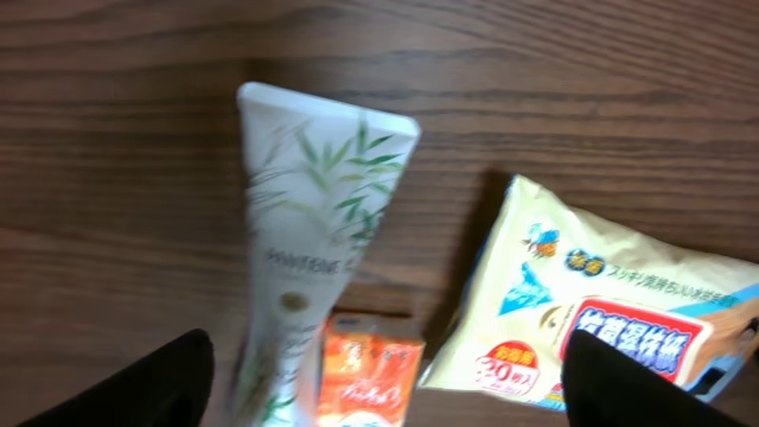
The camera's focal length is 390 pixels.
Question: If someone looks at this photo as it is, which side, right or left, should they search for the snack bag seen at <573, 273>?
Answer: right

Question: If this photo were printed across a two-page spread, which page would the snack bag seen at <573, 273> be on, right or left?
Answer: right

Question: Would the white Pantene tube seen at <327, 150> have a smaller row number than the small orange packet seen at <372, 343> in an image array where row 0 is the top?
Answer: yes

